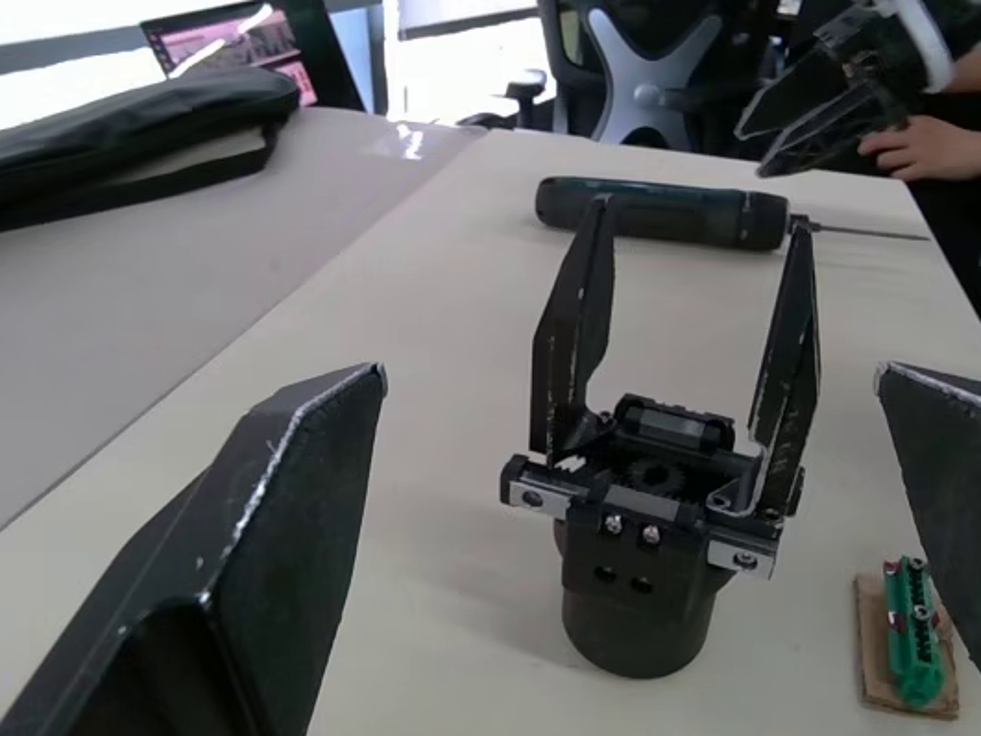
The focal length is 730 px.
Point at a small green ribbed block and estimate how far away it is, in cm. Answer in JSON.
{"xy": [915, 653], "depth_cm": 21.6}
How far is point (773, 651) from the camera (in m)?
0.23
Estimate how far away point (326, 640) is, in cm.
7.9
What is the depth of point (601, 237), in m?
0.17
